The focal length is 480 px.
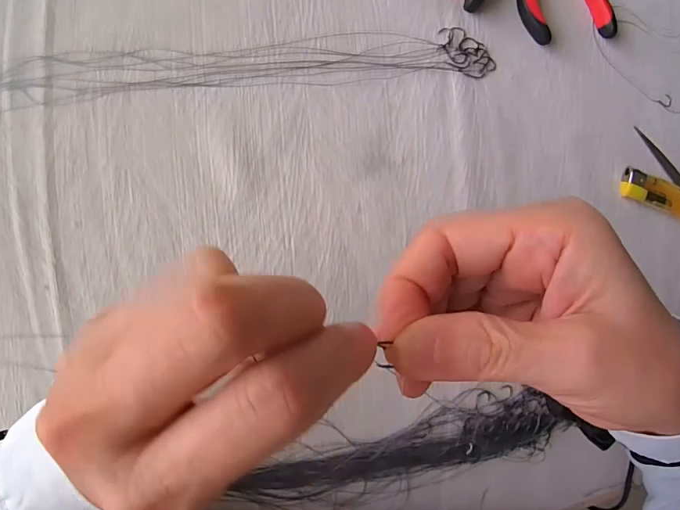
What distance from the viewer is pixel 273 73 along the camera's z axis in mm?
241

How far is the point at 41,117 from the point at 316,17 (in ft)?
0.538

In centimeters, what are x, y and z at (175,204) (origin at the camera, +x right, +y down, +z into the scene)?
(-8.5, -2.7, 24.0)

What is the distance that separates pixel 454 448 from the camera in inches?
10.35

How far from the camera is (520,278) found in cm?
13.3

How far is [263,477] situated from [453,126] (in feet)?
0.747

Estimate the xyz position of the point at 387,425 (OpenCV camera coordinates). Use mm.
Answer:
(28, 99, 266)

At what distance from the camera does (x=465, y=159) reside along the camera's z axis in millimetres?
256

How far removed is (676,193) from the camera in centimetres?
26.9

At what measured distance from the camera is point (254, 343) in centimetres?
8.6

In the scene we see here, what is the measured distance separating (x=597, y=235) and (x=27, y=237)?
27.1 centimetres

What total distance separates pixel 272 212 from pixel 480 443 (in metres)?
0.184

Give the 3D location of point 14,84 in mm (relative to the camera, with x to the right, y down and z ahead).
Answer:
(-187, -102, 221)

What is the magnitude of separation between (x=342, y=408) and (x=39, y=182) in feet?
0.701

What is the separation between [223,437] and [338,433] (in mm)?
192

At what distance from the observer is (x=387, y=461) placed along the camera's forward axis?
10.40 inches

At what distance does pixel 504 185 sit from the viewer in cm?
26.0

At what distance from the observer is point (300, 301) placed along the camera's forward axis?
9.8cm
